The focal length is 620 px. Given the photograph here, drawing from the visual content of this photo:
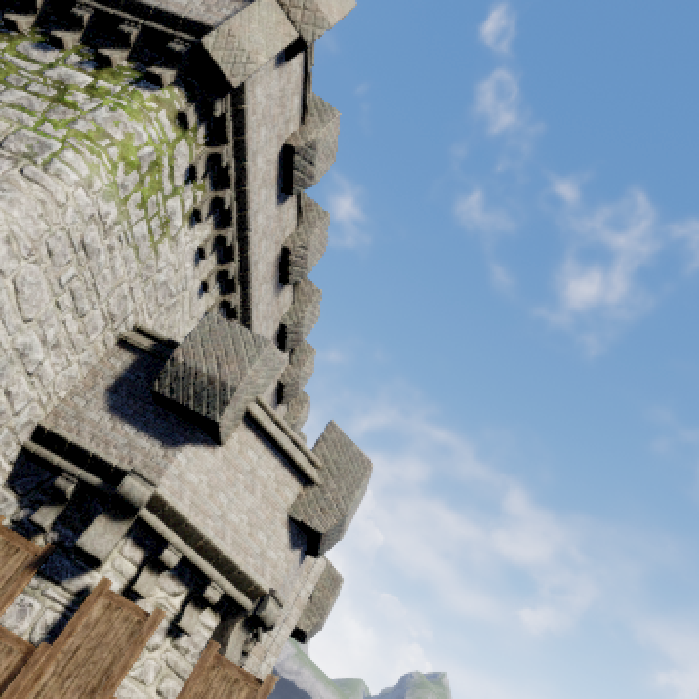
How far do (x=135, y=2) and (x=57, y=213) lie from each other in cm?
457

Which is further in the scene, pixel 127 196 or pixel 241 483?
pixel 241 483

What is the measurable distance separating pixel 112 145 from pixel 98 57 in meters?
2.09

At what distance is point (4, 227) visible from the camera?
8.07 metres

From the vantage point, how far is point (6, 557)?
30.5 ft

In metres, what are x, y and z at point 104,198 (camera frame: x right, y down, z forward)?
(-3.74, -2.30, 9.39)

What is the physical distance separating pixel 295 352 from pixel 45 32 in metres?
12.4

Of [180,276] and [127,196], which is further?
[180,276]

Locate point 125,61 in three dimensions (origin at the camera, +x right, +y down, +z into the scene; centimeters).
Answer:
(-381, -488, 1050)

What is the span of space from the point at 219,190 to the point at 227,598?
25.1ft

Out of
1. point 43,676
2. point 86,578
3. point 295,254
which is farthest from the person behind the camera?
point 295,254

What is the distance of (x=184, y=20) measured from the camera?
10543 millimetres

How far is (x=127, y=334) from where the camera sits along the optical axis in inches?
448

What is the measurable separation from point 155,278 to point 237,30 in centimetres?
455

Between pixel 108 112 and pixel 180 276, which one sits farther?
pixel 180 276

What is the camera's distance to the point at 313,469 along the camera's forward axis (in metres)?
12.1

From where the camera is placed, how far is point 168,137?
405 inches

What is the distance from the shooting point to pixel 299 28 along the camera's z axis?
37.9ft

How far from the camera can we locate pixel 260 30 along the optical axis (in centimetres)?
1089

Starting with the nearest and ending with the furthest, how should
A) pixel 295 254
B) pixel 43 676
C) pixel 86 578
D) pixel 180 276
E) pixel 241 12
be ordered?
pixel 43 676 → pixel 86 578 → pixel 241 12 → pixel 180 276 → pixel 295 254

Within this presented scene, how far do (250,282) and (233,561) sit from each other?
6760 millimetres

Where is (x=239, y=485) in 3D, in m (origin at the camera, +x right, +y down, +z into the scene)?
(-1.98, 2.39, 10.96)

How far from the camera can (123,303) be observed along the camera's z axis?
11.1 meters
